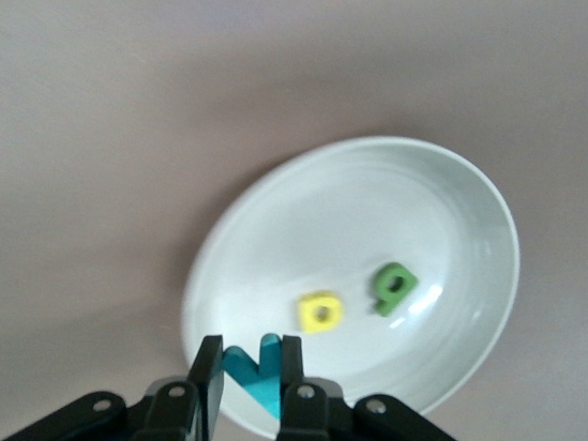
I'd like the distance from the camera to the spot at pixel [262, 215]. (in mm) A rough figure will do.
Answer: Approximately 221 millimetres.
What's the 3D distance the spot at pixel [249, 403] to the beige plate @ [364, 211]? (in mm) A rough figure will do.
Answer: Roughly 135 millimetres.
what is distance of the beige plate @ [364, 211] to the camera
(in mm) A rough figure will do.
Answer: Close to 239 millimetres.
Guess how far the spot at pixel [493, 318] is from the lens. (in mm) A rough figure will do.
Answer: About 271 millimetres from the camera.
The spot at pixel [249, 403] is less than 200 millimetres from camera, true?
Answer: no
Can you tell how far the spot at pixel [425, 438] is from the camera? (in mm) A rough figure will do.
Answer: Looks like 99 millimetres.
